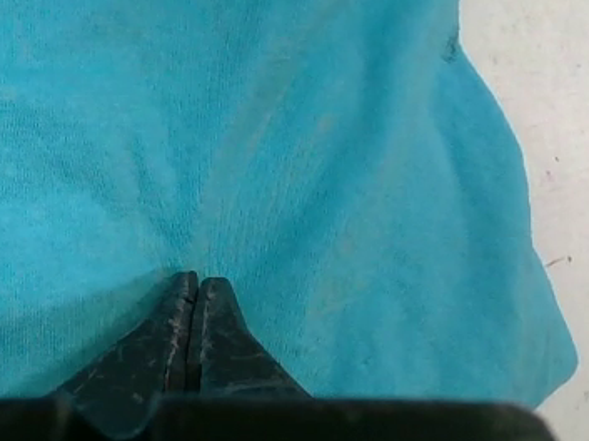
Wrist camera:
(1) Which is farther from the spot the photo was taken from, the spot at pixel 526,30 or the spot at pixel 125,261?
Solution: the spot at pixel 526,30
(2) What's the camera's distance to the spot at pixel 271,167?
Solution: 17 cm
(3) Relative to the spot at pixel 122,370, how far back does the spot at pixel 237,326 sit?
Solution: 2 cm
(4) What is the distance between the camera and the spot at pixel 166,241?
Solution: 15 cm
